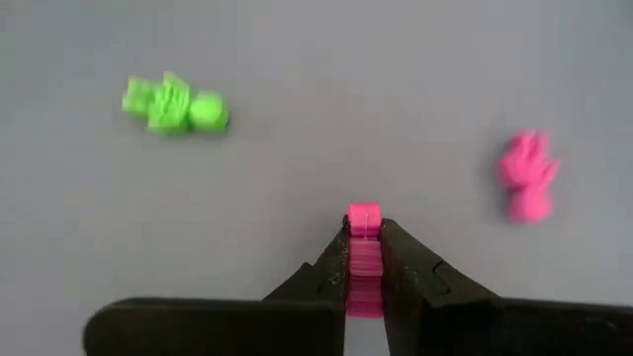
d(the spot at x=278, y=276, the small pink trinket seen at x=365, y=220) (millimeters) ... 40
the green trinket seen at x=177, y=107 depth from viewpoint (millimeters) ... 113
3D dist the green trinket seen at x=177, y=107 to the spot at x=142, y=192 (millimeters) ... 34
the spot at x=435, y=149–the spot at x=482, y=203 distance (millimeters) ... 29
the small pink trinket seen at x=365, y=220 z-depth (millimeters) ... 100
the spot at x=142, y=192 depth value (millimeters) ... 117
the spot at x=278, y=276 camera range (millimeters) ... 116
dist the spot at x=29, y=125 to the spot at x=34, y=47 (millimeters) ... 32
